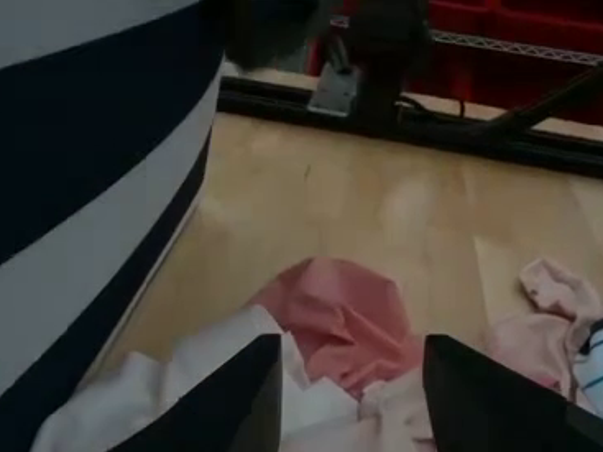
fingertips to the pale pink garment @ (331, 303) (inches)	10
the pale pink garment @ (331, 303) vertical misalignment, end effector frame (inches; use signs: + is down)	4
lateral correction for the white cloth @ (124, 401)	left
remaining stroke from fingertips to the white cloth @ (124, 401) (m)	0.15
